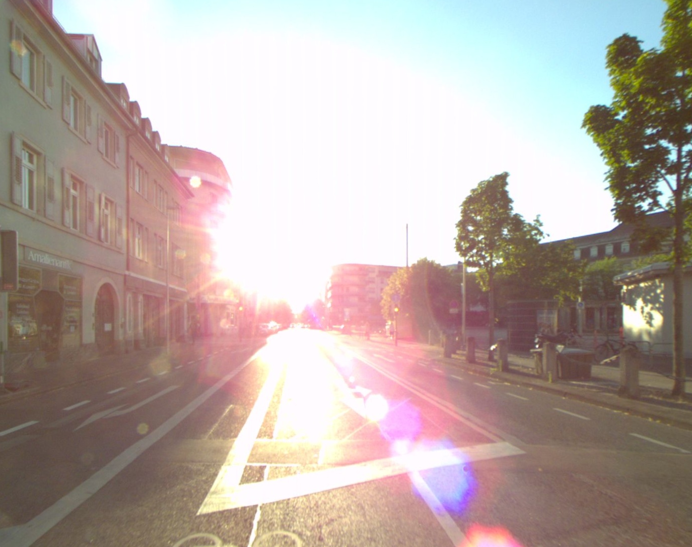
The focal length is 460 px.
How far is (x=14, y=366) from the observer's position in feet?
41.4

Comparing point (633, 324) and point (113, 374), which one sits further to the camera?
point (633, 324)

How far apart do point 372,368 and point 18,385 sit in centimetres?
1056

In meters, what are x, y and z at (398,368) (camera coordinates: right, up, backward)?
(1.83, -3.51, -16.53)

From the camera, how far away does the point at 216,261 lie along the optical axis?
165 feet

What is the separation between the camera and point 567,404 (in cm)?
978

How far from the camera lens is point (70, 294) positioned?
56.2ft

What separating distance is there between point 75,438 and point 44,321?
13298 millimetres

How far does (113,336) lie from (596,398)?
63.9 feet

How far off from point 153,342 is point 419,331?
2363cm

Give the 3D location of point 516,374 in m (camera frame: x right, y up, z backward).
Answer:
(5.26, -3.21, -14.30)

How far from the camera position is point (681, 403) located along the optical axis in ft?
29.2

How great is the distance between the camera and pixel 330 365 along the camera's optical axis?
1650 centimetres

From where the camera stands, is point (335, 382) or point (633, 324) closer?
point (335, 382)

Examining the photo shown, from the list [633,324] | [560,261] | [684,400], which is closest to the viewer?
[684,400]

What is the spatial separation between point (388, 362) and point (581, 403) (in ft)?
31.6

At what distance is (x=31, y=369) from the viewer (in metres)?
13.5

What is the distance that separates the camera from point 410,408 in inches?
339

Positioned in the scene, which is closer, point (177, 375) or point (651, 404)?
point (651, 404)

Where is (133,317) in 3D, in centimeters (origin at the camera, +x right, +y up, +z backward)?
(-1093, -232, -2274)

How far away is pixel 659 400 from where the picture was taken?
30.6ft

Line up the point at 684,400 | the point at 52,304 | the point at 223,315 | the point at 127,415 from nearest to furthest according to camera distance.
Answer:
the point at 127,415 → the point at 684,400 → the point at 52,304 → the point at 223,315

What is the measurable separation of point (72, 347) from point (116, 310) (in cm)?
467
